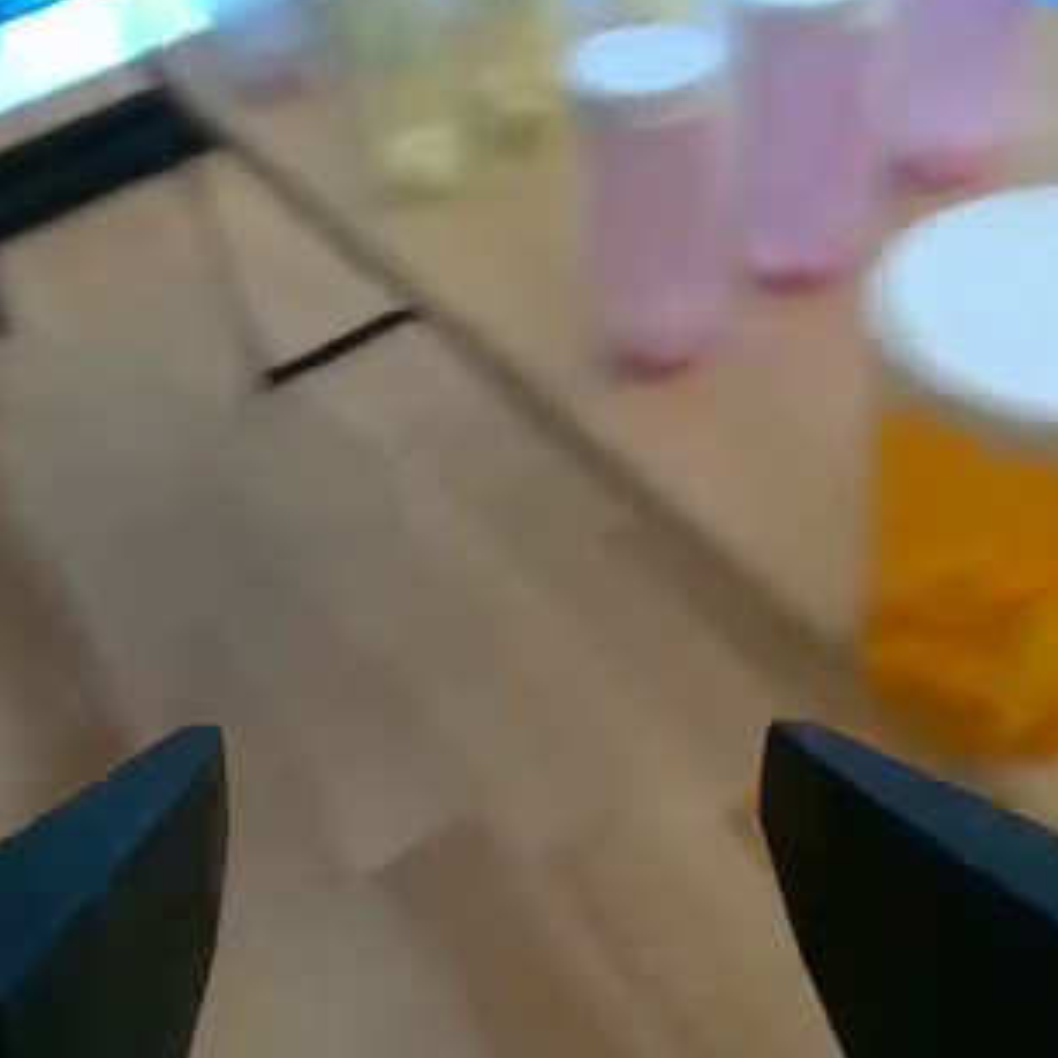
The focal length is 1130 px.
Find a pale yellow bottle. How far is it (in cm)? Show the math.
Position in the image: (395, 53)
Opposite edges: (346, 79), (455, 64)
Size in pixels = sqrt((455 - 346)^2 + (79 - 64)^2) = 110 px
Real size ≈ 2.8 cm
Depth = focal length * real size / size in pixels = 1130 * 2.8 / 110 = 28.8 cm
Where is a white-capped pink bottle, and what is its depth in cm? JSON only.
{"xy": [810, 8], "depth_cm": 19.7}
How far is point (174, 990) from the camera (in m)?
0.088
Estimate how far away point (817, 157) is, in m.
0.220
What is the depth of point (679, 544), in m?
0.210
